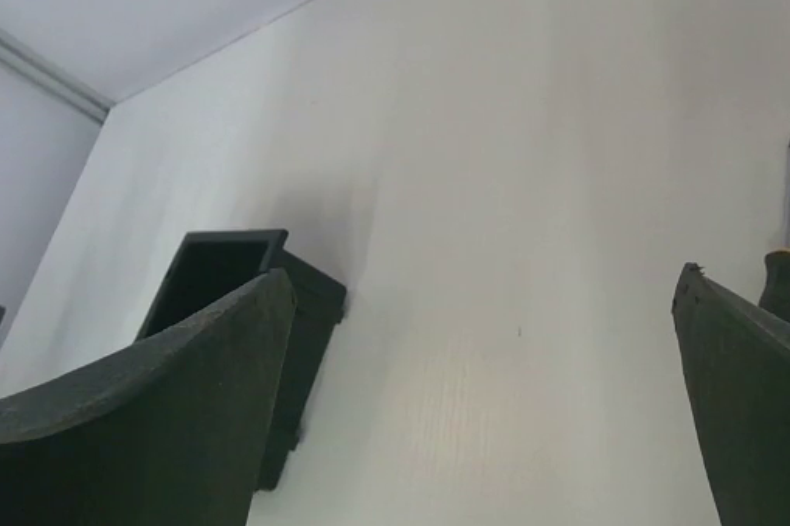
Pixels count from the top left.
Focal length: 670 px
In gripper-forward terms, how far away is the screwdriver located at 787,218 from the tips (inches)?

I'd say 4.7 inches.

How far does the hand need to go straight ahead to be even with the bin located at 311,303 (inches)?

6.0 inches from the fingertips.

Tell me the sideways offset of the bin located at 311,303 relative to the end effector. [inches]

Just about 4.7 inches left.

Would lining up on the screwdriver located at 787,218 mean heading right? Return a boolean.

True

